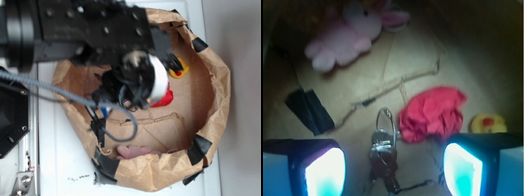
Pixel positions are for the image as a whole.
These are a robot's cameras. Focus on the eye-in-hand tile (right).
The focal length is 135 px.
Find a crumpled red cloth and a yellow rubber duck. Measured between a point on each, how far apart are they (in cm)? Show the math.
Crumpled red cloth: pixel (432, 113), depth: about 9.2 cm
Yellow rubber duck: pixel (488, 123), depth: about 11.1 cm
Gap in the image plane: about 5.8 cm
Depth gap = 11.1 - 9.2 = 1.9 cm
Distance = sqrt(gap in the image plane^2 + depth gap^2) = sqrt(5.8^2 + 1.9^2) = 6.1 cm
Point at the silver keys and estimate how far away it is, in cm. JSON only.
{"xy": [384, 152], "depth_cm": 13.1}
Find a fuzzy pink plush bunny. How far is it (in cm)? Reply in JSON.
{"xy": [350, 33], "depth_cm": 11.6}
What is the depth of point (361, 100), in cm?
13.5
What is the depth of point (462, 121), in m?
0.117
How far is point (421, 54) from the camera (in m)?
0.138
